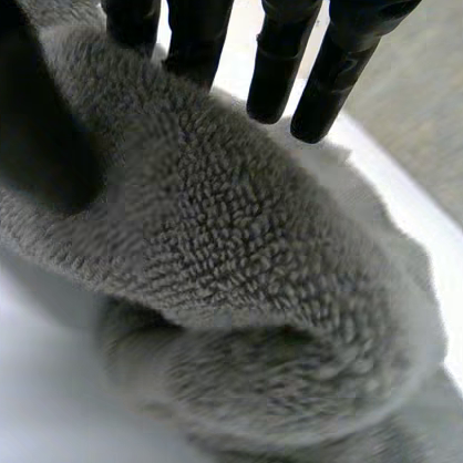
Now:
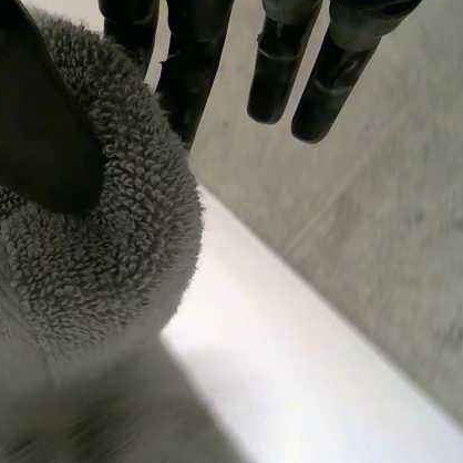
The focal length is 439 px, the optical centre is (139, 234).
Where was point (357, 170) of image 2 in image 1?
out of view
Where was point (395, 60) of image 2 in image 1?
out of view
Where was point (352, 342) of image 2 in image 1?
out of view
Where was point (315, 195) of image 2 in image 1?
out of view
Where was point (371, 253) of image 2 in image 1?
out of view
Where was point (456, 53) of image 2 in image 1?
out of view
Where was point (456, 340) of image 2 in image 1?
out of view
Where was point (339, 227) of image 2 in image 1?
out of view
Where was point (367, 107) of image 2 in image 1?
out of view
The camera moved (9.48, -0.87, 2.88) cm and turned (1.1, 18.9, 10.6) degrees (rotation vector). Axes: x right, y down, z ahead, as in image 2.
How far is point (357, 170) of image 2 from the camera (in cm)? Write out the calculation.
Match in image 1: out of view, so can't triangulate
Depth ≈ 55.6 cm
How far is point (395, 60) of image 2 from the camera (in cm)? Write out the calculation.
Match in image 1: out of view, so can't triangulate
Depth ≈ 52.9 cm
